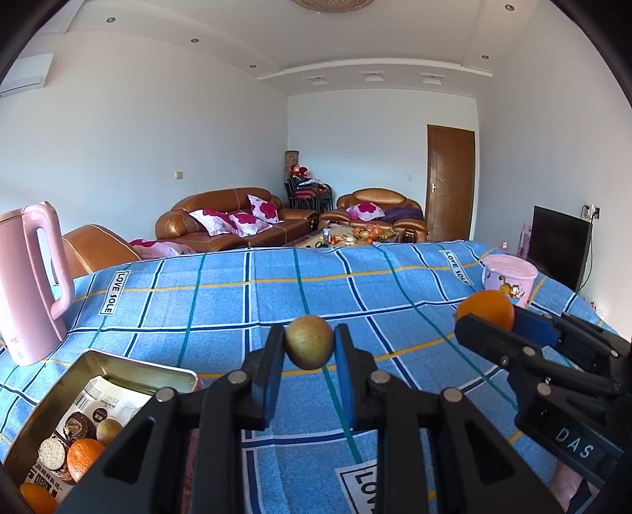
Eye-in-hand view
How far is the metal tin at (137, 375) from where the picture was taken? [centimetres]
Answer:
I'd estimate 16.9 cm.
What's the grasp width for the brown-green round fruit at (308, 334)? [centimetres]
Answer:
It measures about 2.3 cm.
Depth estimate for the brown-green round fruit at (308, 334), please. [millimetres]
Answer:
It's roughly 109 mm from the lens.
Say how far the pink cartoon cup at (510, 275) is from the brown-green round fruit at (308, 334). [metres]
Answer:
Best guess: 0.332 m.
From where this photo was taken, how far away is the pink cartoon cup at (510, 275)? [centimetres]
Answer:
Looks like 26.1 cm.
